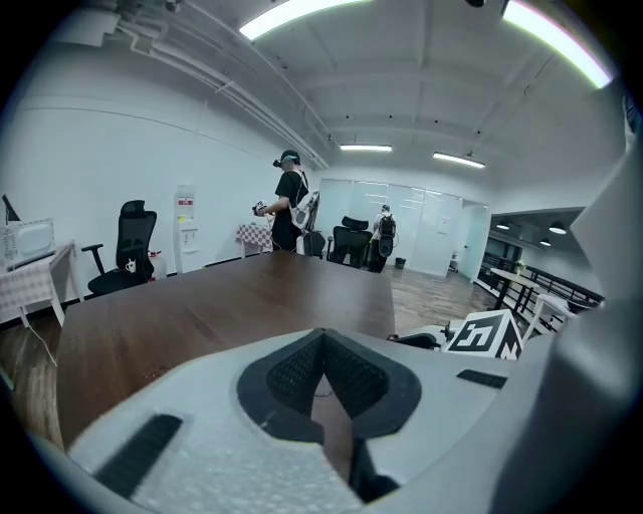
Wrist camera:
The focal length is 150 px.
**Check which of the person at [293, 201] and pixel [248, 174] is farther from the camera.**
pixel [248, 174]

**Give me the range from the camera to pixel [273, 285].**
56.3cm

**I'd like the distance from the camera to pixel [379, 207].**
419.7cm

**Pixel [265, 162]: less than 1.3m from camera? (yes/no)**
no

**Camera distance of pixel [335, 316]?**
43.4cm

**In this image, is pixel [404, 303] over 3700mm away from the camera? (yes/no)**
no

